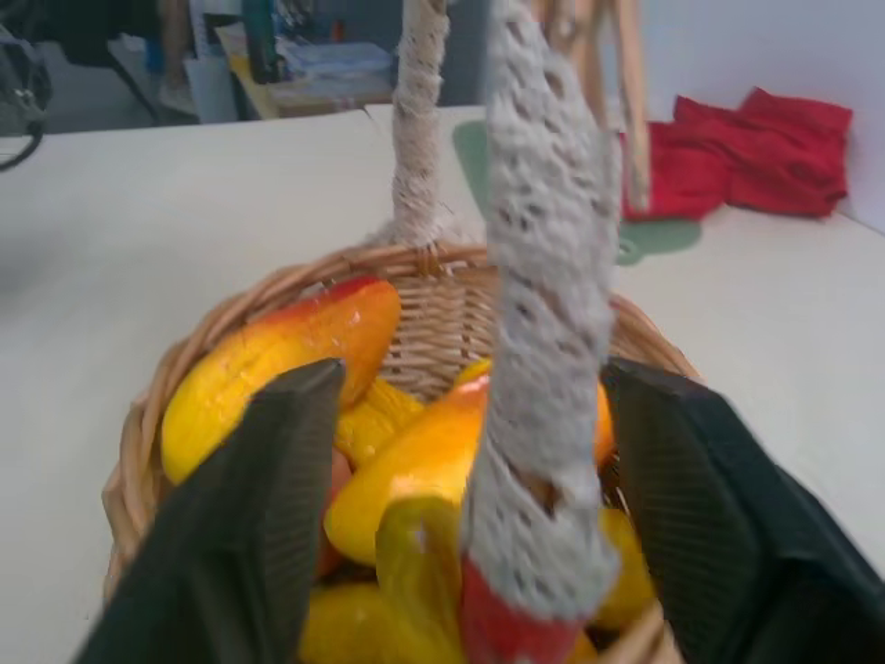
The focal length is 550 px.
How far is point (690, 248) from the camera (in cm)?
48.2
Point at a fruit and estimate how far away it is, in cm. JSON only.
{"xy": [349, 321], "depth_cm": 21.8}
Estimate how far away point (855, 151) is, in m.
0.572
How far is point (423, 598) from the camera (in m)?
0.104
